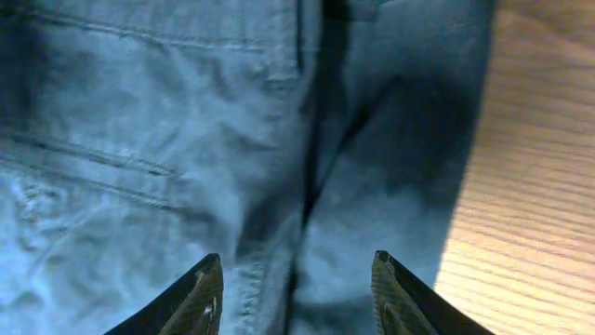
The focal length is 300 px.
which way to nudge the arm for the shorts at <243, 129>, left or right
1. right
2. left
2. left
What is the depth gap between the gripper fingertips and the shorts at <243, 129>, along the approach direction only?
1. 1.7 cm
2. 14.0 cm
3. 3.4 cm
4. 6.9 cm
4. 6.9 cm
